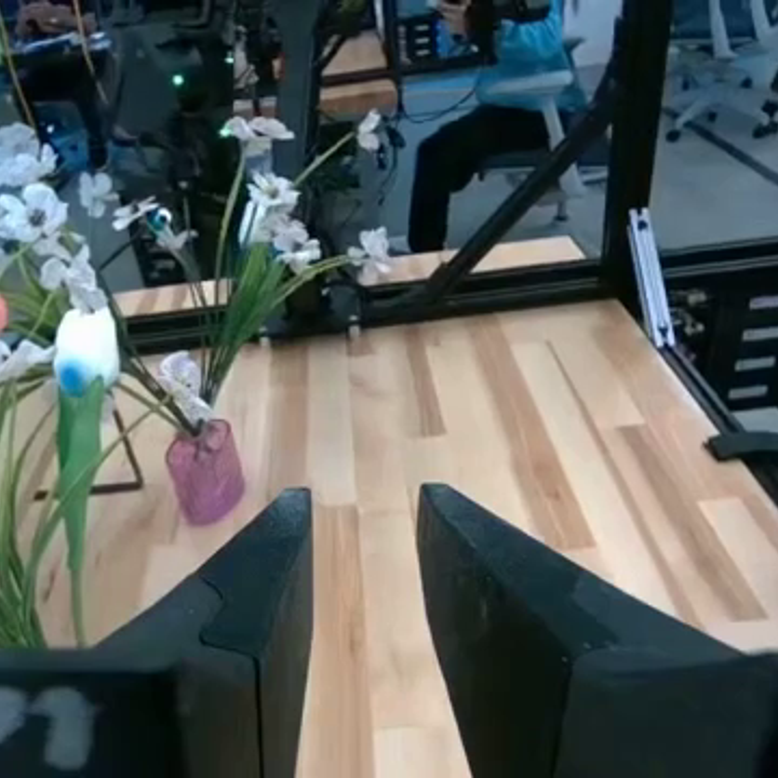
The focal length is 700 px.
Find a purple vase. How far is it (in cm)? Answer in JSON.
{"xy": [204, 457], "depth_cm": 58.4}
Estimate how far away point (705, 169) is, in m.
3.303
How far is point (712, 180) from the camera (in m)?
3.196
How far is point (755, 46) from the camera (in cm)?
352.2
